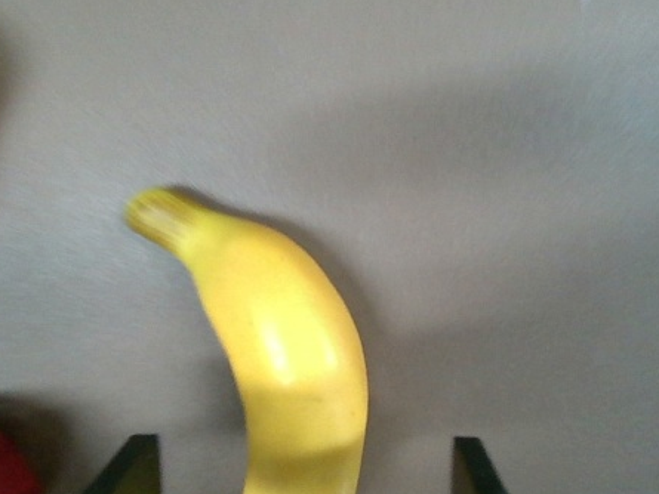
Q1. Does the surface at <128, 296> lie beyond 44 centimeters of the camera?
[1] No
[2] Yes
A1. [1] No

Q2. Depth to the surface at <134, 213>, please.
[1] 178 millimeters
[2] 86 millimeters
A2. [1] 178 millimeters

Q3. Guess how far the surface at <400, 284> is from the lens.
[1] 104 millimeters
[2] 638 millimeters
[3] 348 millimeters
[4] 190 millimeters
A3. [4] 190 millimeters

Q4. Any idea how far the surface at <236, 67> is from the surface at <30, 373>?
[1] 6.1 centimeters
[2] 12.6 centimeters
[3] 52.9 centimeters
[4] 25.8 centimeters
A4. [2] 12.6 centimeters

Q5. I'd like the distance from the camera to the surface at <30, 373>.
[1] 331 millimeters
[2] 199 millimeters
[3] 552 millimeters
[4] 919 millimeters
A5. [2] 199 millimeters

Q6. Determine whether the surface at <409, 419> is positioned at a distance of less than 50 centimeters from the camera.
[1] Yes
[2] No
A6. [1] Yes

